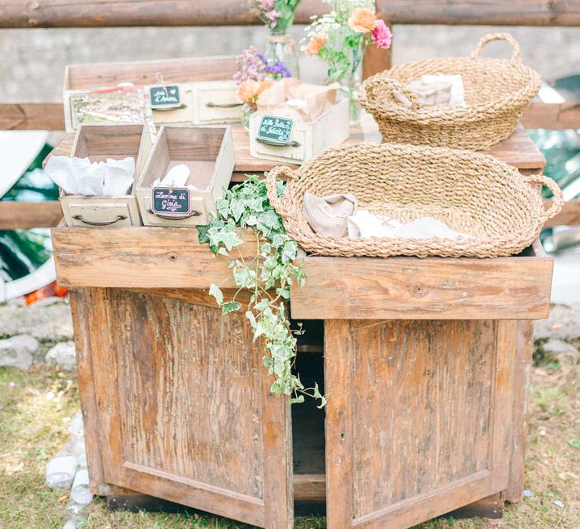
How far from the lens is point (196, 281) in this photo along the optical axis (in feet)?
7.66

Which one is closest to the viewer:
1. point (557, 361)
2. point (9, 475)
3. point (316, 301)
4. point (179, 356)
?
point (316, 301)

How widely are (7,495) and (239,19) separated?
7.33ft

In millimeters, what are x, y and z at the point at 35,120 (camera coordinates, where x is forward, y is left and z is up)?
(3782, 1193, 674)

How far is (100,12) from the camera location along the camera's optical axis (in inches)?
144

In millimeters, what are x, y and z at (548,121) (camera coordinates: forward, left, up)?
(3689, -1185, 655)

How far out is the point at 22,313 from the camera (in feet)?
13.0

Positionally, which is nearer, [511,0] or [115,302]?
[115,302]

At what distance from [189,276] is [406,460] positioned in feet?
3.04

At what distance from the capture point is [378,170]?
2607mm

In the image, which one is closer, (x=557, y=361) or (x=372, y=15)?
(x=372, y=15)

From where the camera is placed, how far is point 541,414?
11.3 feet

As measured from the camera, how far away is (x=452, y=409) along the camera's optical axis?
8.44 ft

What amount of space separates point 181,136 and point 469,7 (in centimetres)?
177

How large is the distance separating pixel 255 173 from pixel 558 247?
6.82 ft

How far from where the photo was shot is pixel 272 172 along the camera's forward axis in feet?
7.55

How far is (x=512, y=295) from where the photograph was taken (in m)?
2.09

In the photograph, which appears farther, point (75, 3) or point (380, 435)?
point (75, 3)

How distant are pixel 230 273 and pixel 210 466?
0.74m

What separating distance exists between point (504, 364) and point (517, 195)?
1.88 feet

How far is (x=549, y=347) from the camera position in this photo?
3780 mm

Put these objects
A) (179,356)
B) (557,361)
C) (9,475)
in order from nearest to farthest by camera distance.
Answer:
(179,356), (9,475), (557,361)

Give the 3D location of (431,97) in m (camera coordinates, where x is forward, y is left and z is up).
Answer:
(2.93, -0.51, 0.60)
